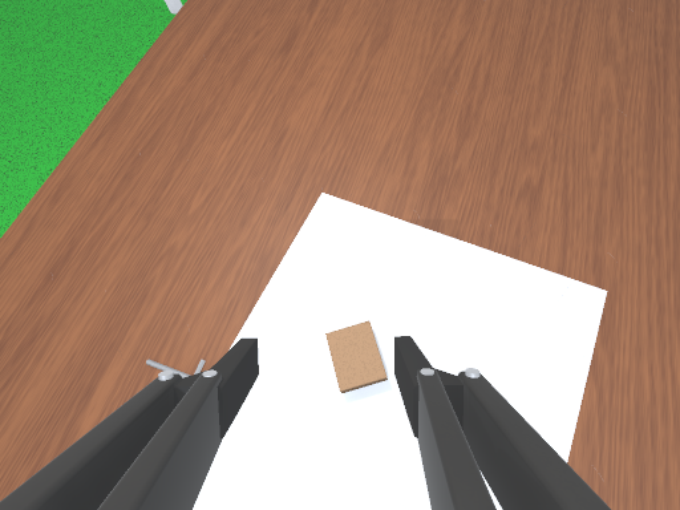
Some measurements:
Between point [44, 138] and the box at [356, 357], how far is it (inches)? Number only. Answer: 94.2
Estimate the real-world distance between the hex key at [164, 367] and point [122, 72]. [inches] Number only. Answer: 92.6
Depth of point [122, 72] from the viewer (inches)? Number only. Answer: 85.2
